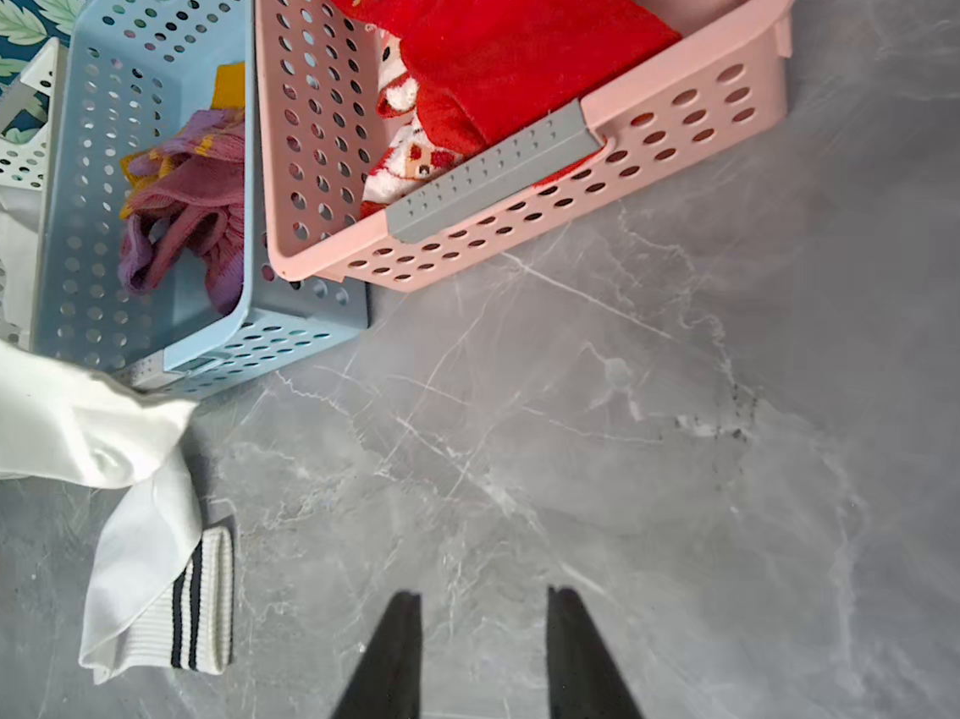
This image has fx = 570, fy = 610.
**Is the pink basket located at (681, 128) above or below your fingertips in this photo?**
Above.

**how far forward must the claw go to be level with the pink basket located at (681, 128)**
About 148 millimetres.

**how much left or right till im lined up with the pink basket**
Right by 76 millimetres.

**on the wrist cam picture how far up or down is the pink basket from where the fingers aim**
Up by 46 millimetres.

